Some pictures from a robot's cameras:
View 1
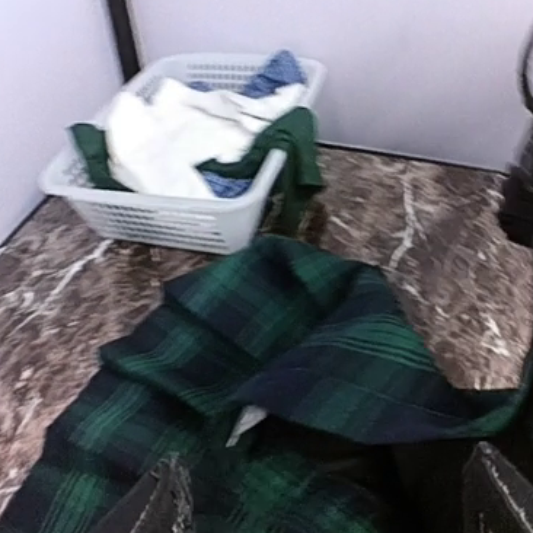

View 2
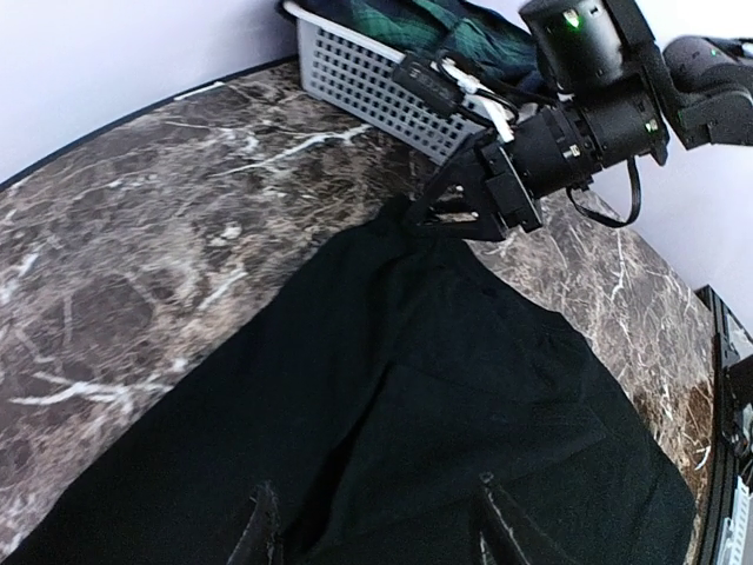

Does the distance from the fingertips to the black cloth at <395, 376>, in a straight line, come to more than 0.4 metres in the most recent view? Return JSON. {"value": false}
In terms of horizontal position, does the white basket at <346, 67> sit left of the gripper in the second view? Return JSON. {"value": true}
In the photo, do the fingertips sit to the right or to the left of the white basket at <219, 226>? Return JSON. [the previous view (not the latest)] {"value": "right"}
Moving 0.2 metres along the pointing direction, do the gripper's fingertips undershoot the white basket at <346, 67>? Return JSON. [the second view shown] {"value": true}
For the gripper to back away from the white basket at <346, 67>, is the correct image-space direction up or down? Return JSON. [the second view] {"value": "down"}
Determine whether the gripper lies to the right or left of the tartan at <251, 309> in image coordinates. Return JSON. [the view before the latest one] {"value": "right"}
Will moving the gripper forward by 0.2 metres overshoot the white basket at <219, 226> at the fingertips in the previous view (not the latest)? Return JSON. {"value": false}
